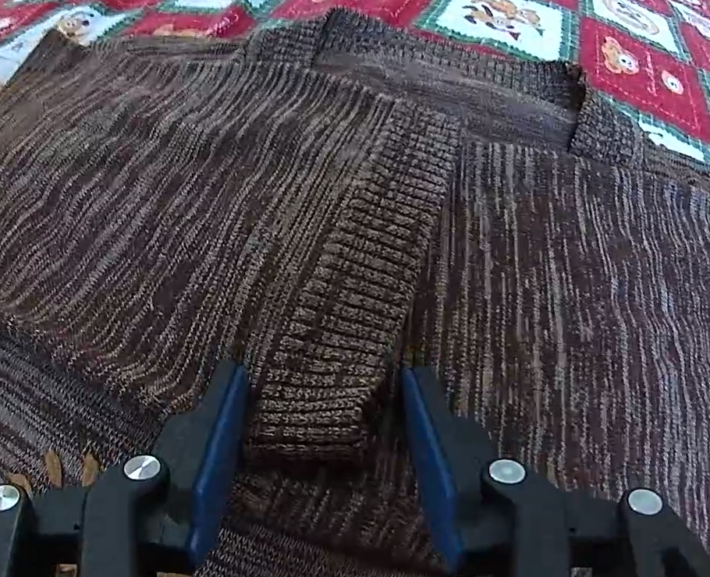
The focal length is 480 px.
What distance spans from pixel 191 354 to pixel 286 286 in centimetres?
3.3

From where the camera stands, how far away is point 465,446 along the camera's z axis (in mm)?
86

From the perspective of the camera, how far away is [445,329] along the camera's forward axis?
0.13 m

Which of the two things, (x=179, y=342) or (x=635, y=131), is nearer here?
(x=179, y=342)

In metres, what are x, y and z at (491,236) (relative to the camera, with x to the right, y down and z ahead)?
(0.043, -0.016, 0.148)

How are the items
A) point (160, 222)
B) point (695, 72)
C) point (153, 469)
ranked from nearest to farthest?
1. point (153, 469)
2. point (160, 222)
3. point (695, 72)

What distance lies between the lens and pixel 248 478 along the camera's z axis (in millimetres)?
107

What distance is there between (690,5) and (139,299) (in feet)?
1.83

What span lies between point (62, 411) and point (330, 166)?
114 millimetres

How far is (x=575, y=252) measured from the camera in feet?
0.48

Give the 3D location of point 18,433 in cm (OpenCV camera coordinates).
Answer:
(-9.4, 4.3, 10.7)

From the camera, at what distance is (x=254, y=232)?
145 mm

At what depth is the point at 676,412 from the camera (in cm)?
11.6

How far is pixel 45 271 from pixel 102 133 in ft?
0.23

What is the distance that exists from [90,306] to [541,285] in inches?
5.39

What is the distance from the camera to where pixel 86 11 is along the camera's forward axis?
0.27 meters

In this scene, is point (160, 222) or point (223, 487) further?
point (160, 222)

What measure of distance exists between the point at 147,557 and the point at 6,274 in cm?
12.6

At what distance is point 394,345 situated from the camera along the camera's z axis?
0.13m

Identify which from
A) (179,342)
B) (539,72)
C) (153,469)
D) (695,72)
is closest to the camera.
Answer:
(153,469)

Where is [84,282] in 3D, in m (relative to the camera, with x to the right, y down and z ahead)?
(-0.085, -0.001, 0.134)

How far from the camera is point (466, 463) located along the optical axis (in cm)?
8.1

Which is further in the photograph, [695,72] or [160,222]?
[695,72]
